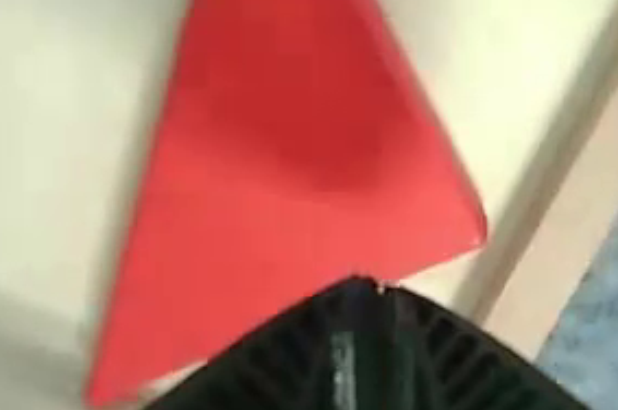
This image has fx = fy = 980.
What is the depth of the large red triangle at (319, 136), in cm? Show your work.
Physical size ≈ 4.4 cm
Opposite edges: (167, 96), (467, 175)
Size in the image = √((467 - 167)² + (175 - 96)²) = 310 px
Depth = focal length · physical size / size in the image = 980 · 4.4 / 310 = 13.9 cm
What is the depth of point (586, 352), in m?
0.157
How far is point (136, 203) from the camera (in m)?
0.146
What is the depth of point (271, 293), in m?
0.150
